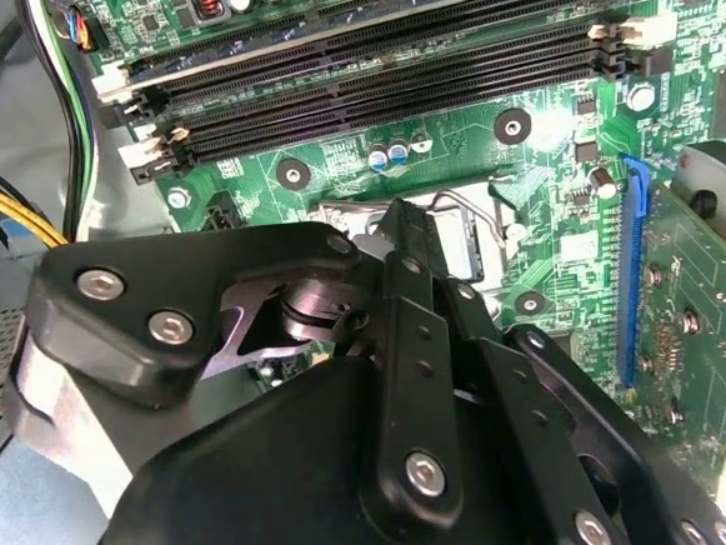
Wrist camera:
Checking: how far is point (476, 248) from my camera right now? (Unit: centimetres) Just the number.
18.1

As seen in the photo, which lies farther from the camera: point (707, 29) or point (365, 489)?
point (707, 29)

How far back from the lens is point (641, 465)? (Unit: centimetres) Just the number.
8.9

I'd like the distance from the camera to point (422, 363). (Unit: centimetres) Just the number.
8.5

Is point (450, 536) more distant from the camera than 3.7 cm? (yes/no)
Yes.

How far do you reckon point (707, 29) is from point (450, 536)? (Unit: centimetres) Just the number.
15.5

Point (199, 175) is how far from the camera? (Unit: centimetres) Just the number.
17.7

